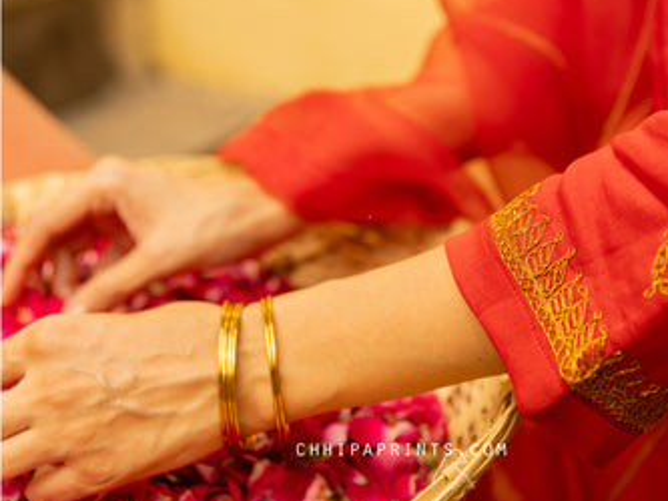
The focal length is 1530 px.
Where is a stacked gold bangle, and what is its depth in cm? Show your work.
Pixel: (231, 373)
Edges: (239, 301), (247, 447)
Size in pixels = √((247 − 239)² + (447 − 301)²) = 146 px
Physical size ≈ 6.3 cm
Distance = focal length × physical size / size in pixels = 1530 × 6.3 / 146 = 66.0 cm
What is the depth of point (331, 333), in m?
0.663
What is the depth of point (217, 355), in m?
0.655
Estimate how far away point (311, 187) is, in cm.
83.8
